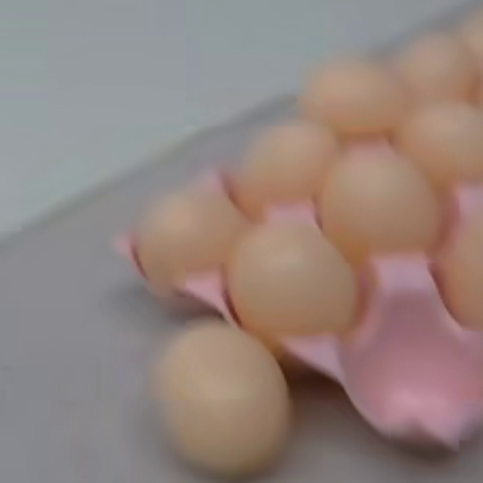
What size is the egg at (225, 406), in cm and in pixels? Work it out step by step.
Physical span ≈ 4.5 cm
Opposite edges: (199, 326), (249, 476)
Apparent span = √((249 − 199)² + (476 − 326)²) = 158 px
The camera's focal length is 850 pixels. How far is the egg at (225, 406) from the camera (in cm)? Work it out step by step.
Depth = focal length × physical span ÷ apparent span = 850 × 4.5 ÷ 158 = 24.2 cm
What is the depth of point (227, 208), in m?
0.274
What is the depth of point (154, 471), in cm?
24.4
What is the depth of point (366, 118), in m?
0.303
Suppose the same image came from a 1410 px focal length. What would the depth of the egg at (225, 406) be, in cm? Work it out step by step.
Depth = focal length × physical span ÷ apparent span = 1410 × 4.5 ÷ 158 = 40.2 cm
